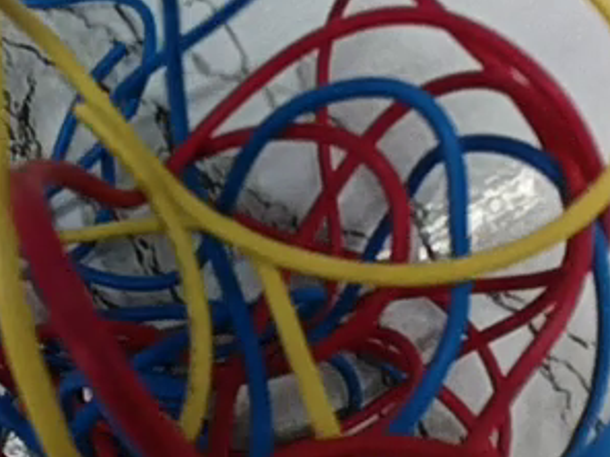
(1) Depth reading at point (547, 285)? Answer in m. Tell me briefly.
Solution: 0.099m from the camera.
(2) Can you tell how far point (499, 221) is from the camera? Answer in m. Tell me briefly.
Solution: Approximately 0.107m.
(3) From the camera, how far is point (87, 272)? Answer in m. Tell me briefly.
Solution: 0.102m or so.
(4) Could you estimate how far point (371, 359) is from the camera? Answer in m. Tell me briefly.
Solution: Close to 0.100m.
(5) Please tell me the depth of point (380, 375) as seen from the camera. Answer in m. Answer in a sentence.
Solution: I'd estimate 0.102m.
